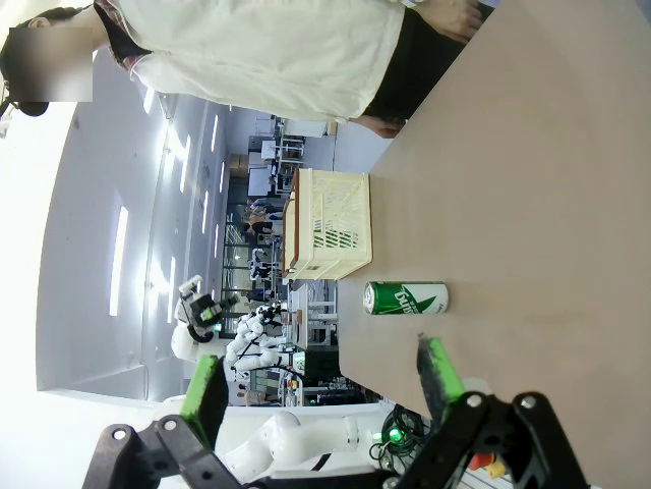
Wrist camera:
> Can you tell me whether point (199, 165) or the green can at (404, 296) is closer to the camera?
The green can at (404, 296), it seems.
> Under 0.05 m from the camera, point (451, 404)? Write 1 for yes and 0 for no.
0
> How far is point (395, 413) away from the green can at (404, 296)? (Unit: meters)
The distance is about 0.58 m.
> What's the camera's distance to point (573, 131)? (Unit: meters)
It's about 0.31 m away.
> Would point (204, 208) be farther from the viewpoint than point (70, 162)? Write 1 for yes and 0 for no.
1
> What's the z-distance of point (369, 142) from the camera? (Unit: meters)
Looks like 2.99 m.
